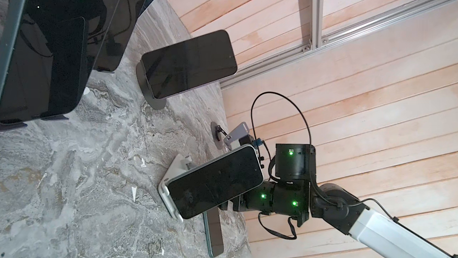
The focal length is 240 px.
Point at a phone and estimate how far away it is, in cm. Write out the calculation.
Pixel: (193, 63)
Opposite edges: (146, 78), (232, 51)
Span in pixels = √((232 − 146)² + (78 − 51)²) = 90 px
Real span ≈ 14.5 cm
Distance = focal length × real span / span in pixels = 240 × 14.5 / 90 = 38.7 cm
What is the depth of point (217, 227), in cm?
53.8
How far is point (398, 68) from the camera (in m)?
0.789
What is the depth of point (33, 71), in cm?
15.4
